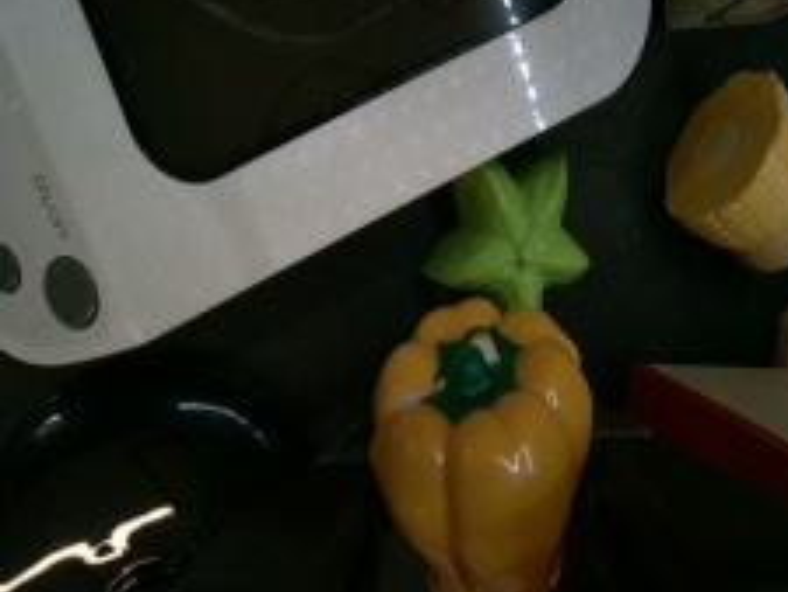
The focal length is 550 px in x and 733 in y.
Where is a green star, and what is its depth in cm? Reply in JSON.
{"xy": [509, 243], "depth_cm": 15.5}
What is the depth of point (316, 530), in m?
0.088
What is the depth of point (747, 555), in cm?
7.6
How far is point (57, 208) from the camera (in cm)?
12.3
